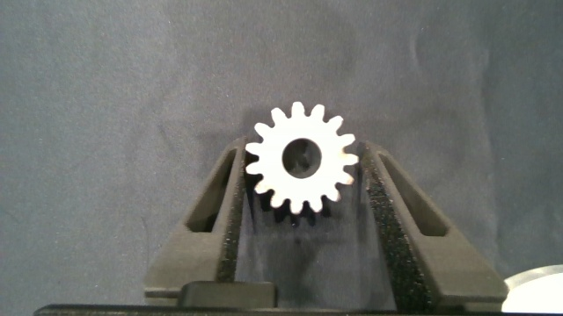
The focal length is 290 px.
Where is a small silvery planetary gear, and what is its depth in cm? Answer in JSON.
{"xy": [303, 158], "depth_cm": 13.0}
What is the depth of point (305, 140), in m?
0.129
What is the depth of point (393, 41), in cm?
13.0
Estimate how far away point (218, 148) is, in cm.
12.9
